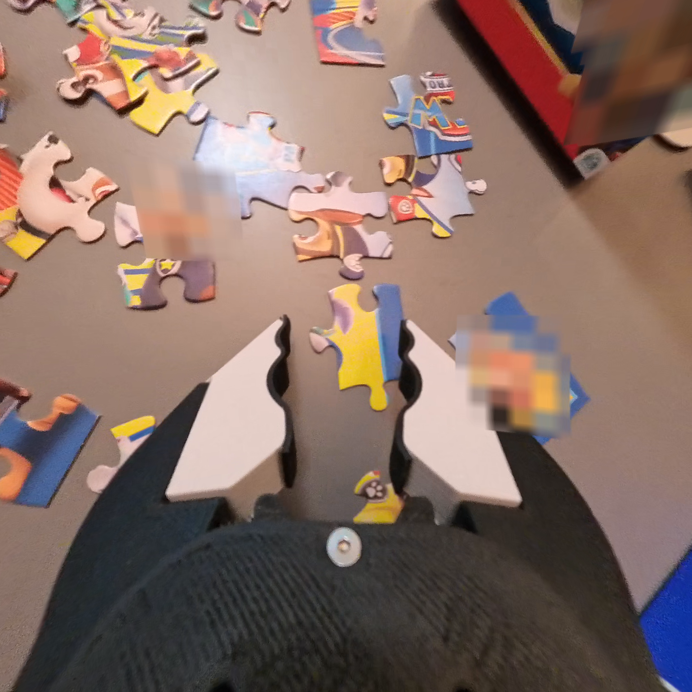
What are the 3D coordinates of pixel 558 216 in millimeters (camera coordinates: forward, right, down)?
(206, 151, -92)

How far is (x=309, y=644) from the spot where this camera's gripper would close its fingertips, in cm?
12.6

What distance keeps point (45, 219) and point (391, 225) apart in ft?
0.615

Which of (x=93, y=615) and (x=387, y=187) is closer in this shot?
(x=93, y=615)

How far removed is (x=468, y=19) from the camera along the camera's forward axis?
0.215 meters

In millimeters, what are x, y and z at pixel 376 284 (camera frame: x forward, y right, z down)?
(178, 18, -37)

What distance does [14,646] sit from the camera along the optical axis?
12.7 centimetres

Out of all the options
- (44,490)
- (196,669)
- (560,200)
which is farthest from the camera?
(560,200)

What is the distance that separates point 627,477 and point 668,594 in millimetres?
68

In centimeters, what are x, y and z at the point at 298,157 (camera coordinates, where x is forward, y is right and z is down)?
(17.8, -2.9, -11.6)

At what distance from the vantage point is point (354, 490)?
0.160m

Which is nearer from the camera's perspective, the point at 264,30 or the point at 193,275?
the point at 193,275

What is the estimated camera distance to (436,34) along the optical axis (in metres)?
0.208

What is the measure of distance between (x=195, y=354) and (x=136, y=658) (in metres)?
0.133

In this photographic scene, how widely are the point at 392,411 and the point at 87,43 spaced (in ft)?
0.891

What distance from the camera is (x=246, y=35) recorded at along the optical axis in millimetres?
183

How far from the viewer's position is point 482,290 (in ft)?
0.621

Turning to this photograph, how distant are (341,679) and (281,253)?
16.9cm

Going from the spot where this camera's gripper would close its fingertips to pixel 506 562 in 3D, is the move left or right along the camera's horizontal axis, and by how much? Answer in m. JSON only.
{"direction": "right", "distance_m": 0.027}

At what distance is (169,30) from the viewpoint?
0.568 ft

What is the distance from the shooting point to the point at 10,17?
0.521ft

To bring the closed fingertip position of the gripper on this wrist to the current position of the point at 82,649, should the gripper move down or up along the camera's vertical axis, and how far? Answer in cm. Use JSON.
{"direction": "down", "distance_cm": 5.8}

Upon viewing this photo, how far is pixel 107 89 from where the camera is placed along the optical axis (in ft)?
0.532

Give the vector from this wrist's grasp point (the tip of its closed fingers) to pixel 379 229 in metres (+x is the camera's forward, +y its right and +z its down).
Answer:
(0.031, 0.021, -0.059)

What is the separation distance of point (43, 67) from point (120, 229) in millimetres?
102

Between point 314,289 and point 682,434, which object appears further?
point 682,434

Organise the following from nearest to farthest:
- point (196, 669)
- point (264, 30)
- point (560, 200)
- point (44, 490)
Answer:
point (196, 669) < point (44, 490) < point (264, 30) < point (560, 200)
